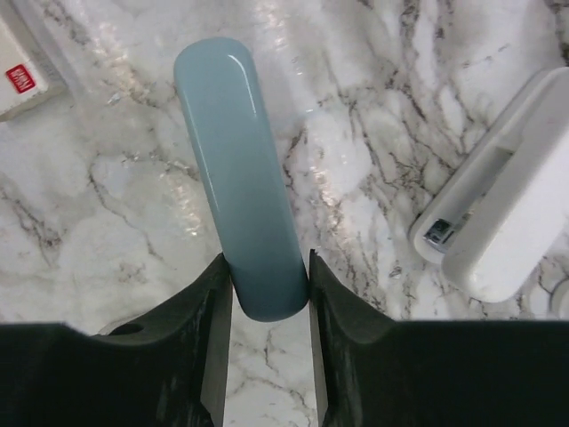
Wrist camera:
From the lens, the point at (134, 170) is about 161 millimeters away.
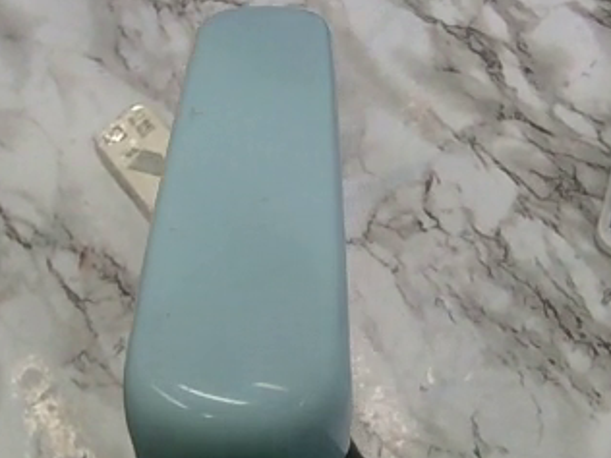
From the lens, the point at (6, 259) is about 352 millimeters away.
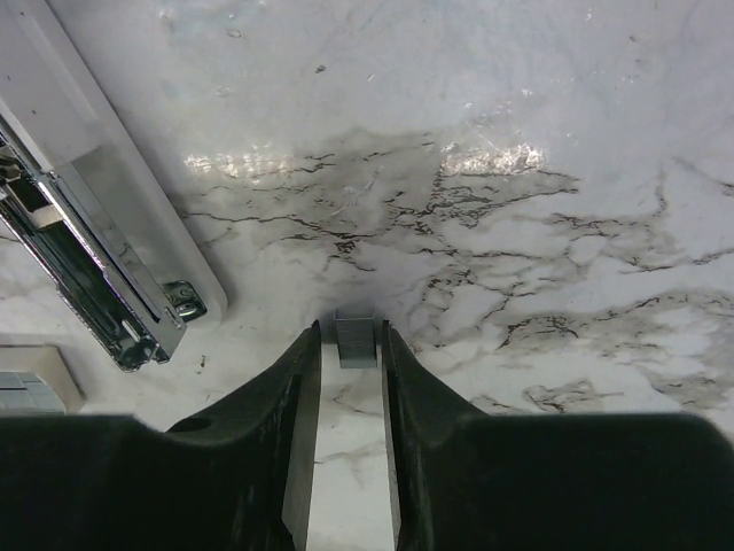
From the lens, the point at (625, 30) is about 103 millimeters away.
